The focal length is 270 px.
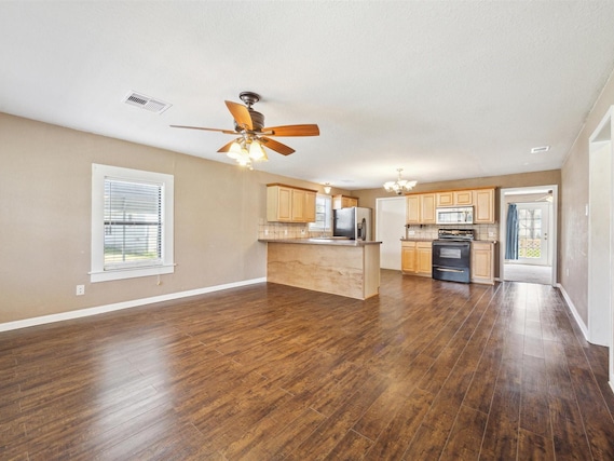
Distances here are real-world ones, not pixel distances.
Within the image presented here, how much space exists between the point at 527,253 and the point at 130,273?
11832 millimetres

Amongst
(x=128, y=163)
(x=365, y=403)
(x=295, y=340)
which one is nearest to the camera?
(x=365, y=403)

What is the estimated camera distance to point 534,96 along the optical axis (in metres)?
2.61

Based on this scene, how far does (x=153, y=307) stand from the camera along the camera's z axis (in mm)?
3976

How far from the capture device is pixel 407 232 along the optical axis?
760cm

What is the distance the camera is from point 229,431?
1.54m

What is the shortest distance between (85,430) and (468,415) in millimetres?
2305

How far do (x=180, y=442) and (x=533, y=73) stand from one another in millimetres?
3617

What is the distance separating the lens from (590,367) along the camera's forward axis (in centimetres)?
231

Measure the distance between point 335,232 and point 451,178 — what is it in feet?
11.0

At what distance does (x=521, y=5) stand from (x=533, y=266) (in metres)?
10.1

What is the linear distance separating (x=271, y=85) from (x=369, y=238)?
21.5ft

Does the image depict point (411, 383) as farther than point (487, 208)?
No

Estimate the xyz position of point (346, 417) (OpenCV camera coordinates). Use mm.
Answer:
(246, 1158, 1668)

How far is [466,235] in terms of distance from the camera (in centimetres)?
642

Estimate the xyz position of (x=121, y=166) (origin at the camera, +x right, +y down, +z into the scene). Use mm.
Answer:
(-2730, -937, 3877)

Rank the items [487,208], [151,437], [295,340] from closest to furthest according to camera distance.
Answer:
[151,437] → [295,340] → [487,208]

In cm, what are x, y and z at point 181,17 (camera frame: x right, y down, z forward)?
(-78, -132, 164)

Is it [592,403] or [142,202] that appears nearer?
[592,403]

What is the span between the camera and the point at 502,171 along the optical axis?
5.82 meters

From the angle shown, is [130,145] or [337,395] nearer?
[337,395]

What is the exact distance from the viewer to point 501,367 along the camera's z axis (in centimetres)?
230

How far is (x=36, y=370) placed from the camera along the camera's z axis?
2.16m
